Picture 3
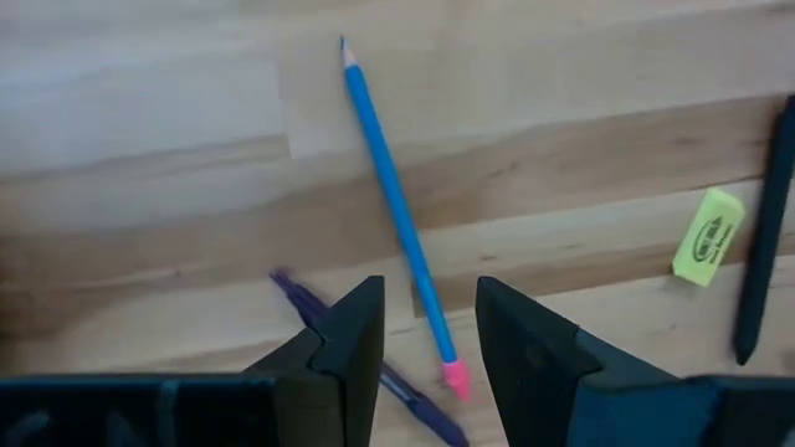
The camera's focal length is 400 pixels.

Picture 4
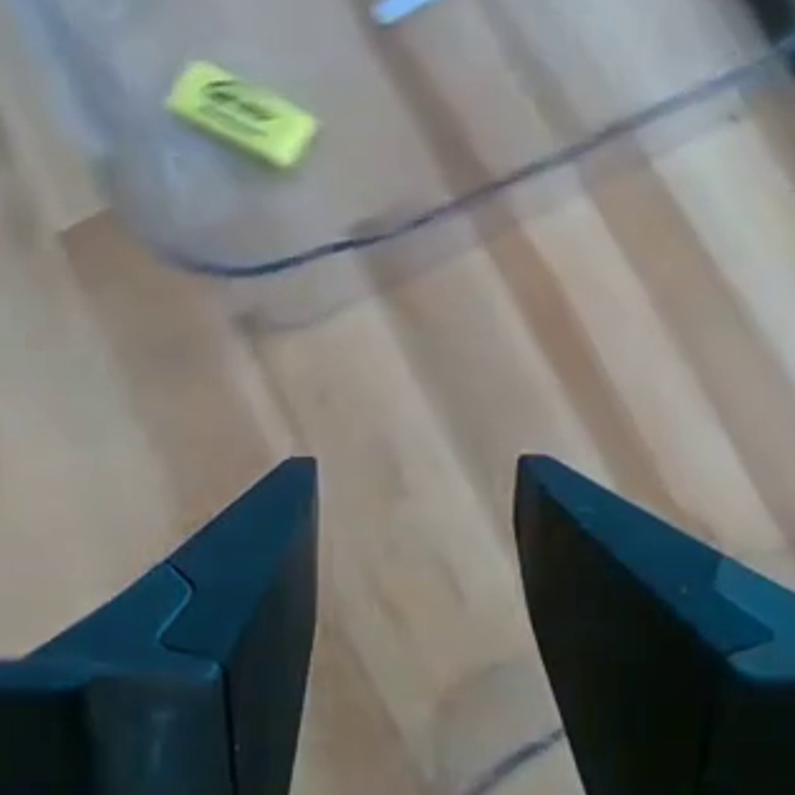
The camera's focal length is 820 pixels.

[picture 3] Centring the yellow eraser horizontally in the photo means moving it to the left.
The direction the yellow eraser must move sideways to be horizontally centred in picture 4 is right.
